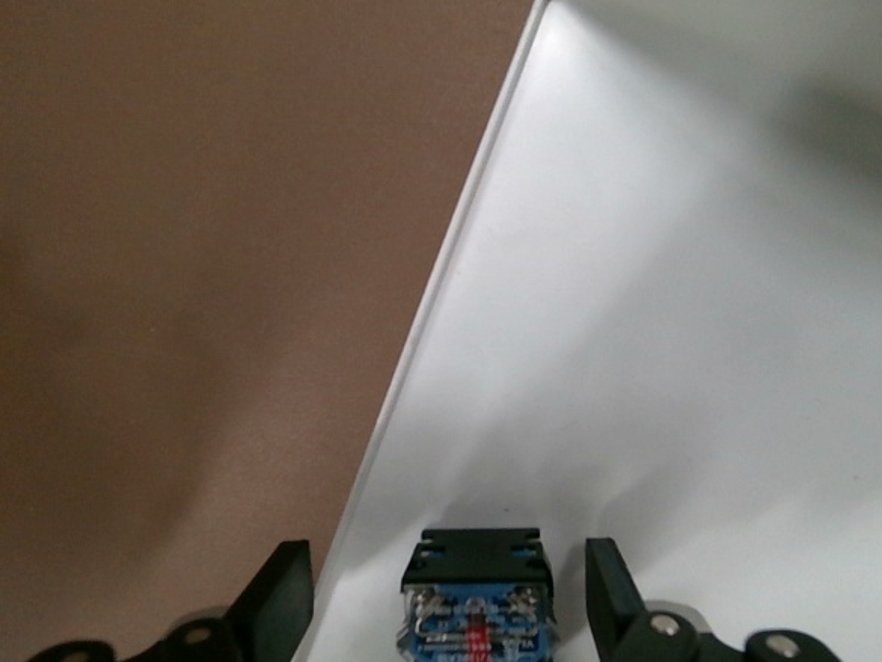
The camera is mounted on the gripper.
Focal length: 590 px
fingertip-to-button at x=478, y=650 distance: 1.0 inches.
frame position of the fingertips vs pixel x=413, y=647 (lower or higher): Higher.
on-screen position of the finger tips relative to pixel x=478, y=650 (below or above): Above.
